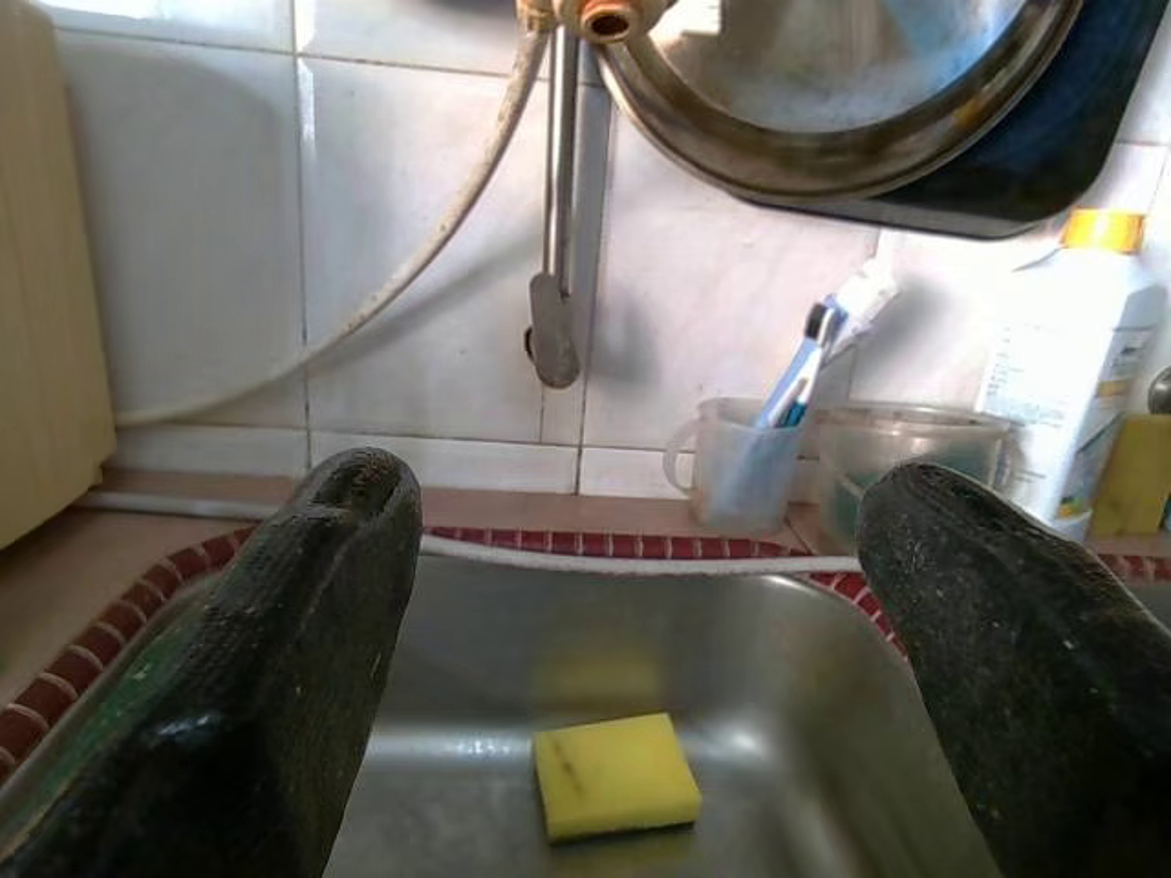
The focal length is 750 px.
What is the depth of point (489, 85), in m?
0.446
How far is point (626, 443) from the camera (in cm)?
52.7
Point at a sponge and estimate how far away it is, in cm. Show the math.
Pixel: (619, 774)
Edge pixels: (539, 789), (689, 766)
Size in the image = sqrt((689 - 539)^2 + (789 - 766)^2) = 152 px
Physical size: about 9.4 cm
Distance from the camera = focal length * physical size / size in the image = 750 * 9.4 / 152 = 46.4 cm
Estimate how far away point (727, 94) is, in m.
0.406
